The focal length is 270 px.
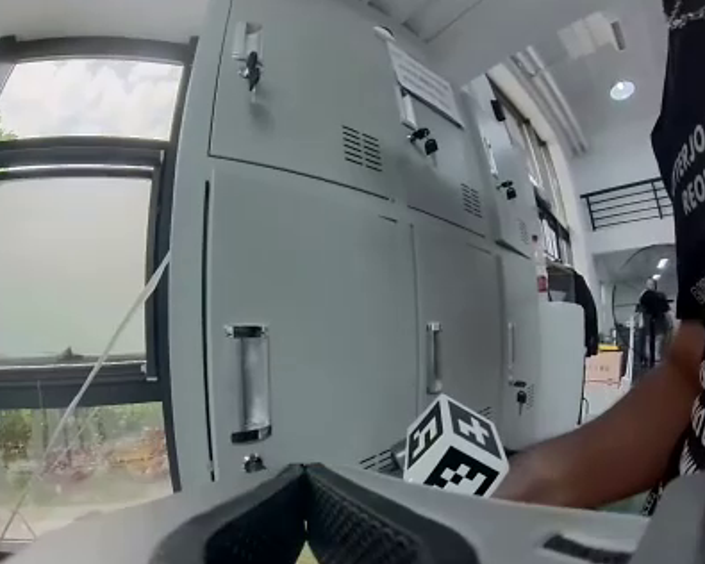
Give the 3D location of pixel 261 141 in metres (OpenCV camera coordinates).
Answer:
(-0.099, -0.168, 0.296)

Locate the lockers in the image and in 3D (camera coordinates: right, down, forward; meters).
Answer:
(313, 307), at (-0.042, 0.028, 0.290)

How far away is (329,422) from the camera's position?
0.274 metres

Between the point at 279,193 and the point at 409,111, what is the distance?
35.9cm

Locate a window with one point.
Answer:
(54,265)

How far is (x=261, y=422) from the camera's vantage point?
21.5cm

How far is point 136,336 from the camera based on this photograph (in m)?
0.778

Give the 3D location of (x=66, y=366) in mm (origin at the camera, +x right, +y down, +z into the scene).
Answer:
(-931, 242, 557)

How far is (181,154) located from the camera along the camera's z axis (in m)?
0.236

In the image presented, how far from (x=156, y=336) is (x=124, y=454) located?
0.982 meters

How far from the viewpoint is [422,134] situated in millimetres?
457

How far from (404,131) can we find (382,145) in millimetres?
82

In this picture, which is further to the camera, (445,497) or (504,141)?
(504,141)

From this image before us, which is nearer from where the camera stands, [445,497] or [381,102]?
[445,497]

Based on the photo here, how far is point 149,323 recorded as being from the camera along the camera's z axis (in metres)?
0.710

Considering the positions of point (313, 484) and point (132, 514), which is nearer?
point (132, 514)

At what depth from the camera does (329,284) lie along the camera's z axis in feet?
1.016

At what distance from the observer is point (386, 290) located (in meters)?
0.366

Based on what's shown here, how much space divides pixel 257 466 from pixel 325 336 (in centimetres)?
15.4
